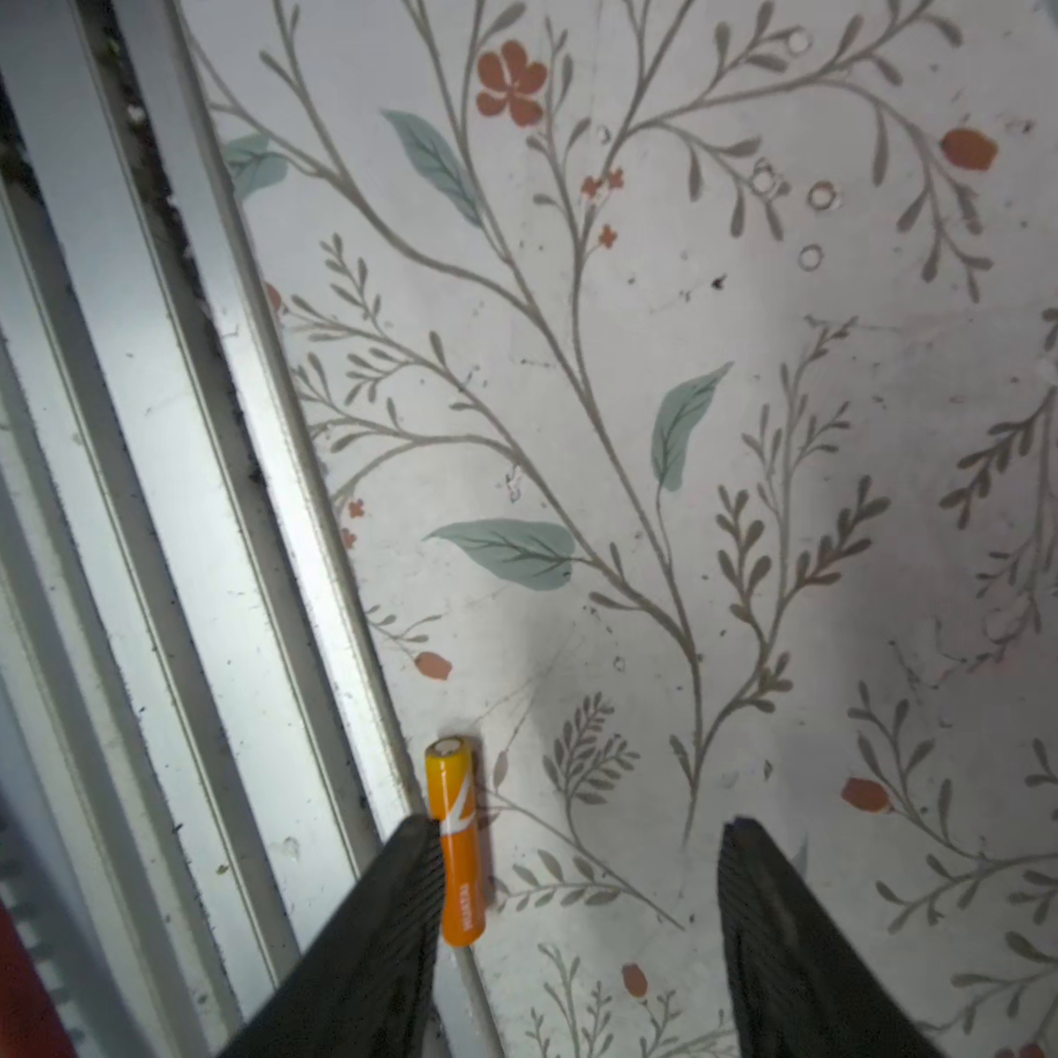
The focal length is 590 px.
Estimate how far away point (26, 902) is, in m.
0.148
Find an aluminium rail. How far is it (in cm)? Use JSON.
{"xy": [153, 459], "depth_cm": 13.9}
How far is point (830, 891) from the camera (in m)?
0.139
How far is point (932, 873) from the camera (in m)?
0.138
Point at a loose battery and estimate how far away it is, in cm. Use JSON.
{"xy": [458, 843], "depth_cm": 13.8}
